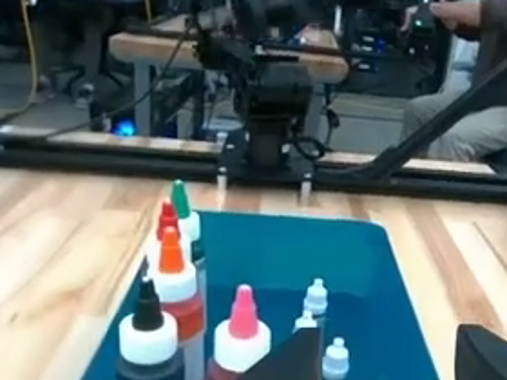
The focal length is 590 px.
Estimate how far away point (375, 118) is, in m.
3.405
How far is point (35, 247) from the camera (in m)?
0.558
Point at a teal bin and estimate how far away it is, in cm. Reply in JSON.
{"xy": [270, 250], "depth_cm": 52.1}
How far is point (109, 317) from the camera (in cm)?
46.3
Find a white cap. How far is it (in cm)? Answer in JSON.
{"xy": [145, 346], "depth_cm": 28.2}
